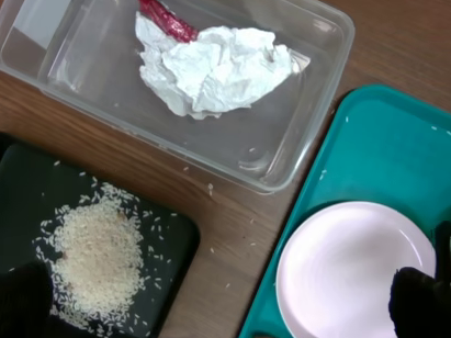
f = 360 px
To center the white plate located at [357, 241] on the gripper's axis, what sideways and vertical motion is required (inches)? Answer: Move 6.2 in to the right and 7.9 in down.
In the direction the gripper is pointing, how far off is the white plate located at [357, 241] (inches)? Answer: It's 10.2 in.
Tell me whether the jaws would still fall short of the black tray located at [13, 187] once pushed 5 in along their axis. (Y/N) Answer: Y.
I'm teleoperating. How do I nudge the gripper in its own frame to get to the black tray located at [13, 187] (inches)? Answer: Measured from the fingertips in the gripper frame, the black tray located at [13, 187] lies 9.8 in to the left, 5.8 in down and 11.5 in forward.
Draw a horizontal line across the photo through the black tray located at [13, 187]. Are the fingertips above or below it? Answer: In the photo, the fingertips are below the black tray located at [13, 187].
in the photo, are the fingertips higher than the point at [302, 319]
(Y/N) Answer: Y.
